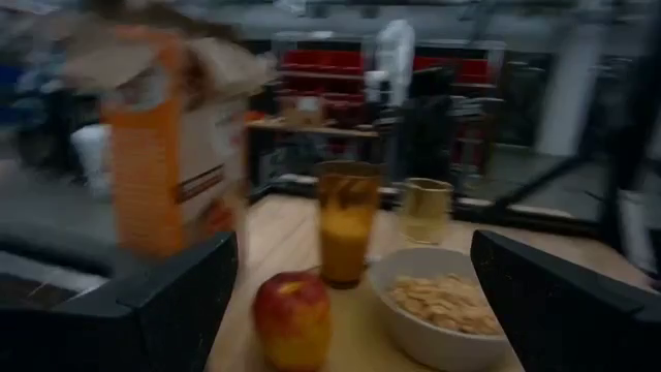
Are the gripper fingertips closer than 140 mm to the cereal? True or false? False
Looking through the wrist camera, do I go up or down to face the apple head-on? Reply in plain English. The answer is down.
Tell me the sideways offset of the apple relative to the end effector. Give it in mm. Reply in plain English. 44 mm to the left or so.
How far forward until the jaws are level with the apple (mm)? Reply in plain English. It's 131 mm.
